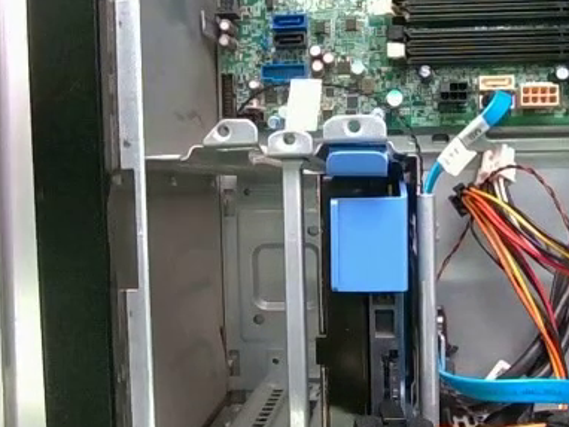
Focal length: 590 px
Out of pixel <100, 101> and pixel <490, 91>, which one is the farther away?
Pixel <490, 91>

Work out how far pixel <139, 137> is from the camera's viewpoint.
About 6.4 inches

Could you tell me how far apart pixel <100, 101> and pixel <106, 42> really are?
About 0.6 inches

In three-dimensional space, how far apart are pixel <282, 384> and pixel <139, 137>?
About 7.6 inches

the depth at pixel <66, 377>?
About 6.3 inches

